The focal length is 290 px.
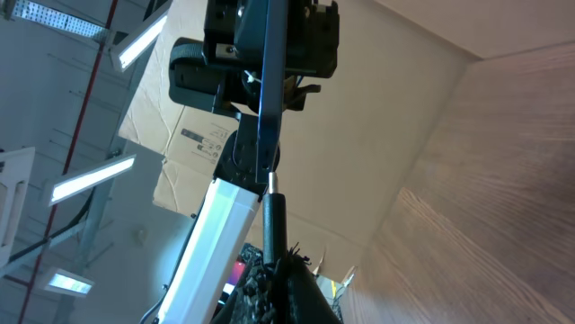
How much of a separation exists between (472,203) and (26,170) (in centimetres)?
273.6

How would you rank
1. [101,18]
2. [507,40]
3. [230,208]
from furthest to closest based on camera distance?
1. [101,18]
2. [507,40]
3. [230,208]

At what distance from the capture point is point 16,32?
9.113ft

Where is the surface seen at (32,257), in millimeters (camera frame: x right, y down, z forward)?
(-2816, 1084, 3224)

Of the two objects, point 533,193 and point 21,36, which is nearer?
point 533,193

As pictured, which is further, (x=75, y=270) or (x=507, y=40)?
(x=75, y=270)

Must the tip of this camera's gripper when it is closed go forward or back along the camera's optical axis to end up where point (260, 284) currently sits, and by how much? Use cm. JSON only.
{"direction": "back", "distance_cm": 2.6}

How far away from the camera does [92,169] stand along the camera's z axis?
309.5cm

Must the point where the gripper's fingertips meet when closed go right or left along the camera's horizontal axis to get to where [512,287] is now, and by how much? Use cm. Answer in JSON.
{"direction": "right", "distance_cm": 32.7}

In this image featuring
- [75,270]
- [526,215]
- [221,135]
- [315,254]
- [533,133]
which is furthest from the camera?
[75,270]

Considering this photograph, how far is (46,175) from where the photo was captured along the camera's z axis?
348.0 cm

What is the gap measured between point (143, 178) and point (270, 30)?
424.4 cm

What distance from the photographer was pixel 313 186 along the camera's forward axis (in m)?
0.895

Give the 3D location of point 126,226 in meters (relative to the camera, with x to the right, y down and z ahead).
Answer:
(-2.204, 0.911, 4.025)

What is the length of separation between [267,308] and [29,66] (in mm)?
4035

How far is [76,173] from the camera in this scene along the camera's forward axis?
289.7 centimetres

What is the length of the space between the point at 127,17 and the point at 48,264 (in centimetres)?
333.1

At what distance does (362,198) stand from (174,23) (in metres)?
0.731

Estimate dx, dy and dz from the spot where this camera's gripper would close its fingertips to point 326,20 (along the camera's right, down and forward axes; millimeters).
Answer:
(32, -142, 127)

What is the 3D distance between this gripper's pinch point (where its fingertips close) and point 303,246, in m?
0.873

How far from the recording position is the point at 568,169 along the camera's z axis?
1.349 feet

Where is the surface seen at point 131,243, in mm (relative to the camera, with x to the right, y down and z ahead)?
(-2151, 1160, 4065)

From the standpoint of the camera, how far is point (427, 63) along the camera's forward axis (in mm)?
820

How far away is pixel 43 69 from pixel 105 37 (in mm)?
868

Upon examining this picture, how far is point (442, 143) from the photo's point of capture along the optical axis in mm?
757

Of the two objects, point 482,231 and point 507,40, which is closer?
point 482,231

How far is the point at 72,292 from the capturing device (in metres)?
3.359
